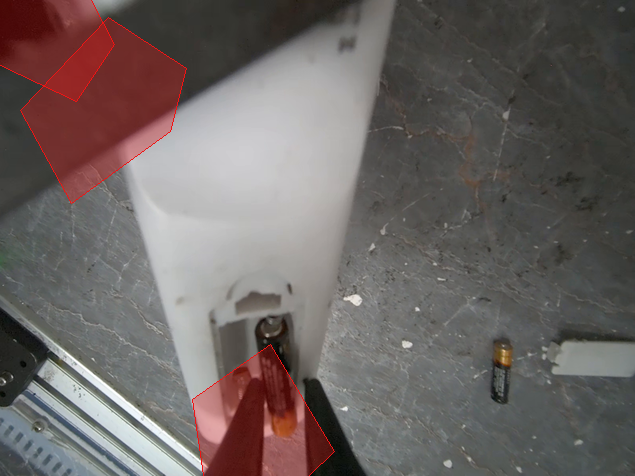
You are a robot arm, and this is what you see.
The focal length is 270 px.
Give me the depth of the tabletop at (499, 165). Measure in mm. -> ~182 mm
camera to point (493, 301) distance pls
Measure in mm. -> ~203 mm
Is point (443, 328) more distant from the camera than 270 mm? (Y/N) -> N
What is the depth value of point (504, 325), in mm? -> ~208 mm
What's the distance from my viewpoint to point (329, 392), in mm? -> ~217 mm
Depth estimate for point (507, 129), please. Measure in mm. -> ~177 mm
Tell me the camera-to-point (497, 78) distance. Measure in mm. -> ~170 mm
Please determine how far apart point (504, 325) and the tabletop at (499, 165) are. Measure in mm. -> ~106 mm
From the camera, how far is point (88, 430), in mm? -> ~220 mm
